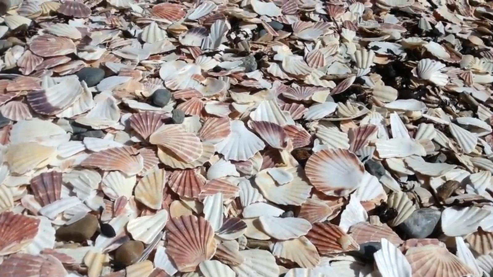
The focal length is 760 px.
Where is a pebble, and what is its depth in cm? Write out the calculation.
Location: (420, 223)
Endpoints: (404, 232), (441, 212)
Apparent size = √((441 − 404)² + (232 − 212)²) = 42 px
True size ≈ 7.3 cm
Depth = focal length × true size ÷ apparent size = 760 × 7.3 ÷ 42 = 132.1 cm
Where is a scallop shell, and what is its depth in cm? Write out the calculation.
Location: (335, 171)
Endpoints: (305, 167), (362, 175)
Apparent size = √((362 − 305)² + (175 − 167)²) = 58 px
True size ≈ 10.4 cm
Depth = focal length × true size ÷ apparent size = 760 × 10.4 ÷ 58 = 136.3 cm
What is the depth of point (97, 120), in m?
1.41
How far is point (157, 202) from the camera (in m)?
1.29
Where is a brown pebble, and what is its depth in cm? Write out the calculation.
Location: (78, 230)
Endpoints: (56, 238), (97, 222)
Apparent size = √((97 − 56)² + (238 − 222)²) = 44 px
True size ≈ 7.1 cm
Depth = focal length × true size ÷ apparent size = 760 × 7.1 ÷ 44 = 122.6 cm
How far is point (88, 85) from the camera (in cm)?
150.1
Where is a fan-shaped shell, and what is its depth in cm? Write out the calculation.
Location: (116, 160)
Endpoints: (83, 160), (143, 161)
Apparent size = √((143 − 83)² + (161 − 160)²) = 60 px
True size ≈ 10.5 cm
Depth = focal length × true size ÷ apparent size = 760 × 10.5 ÷ 60 = 133.0 cm
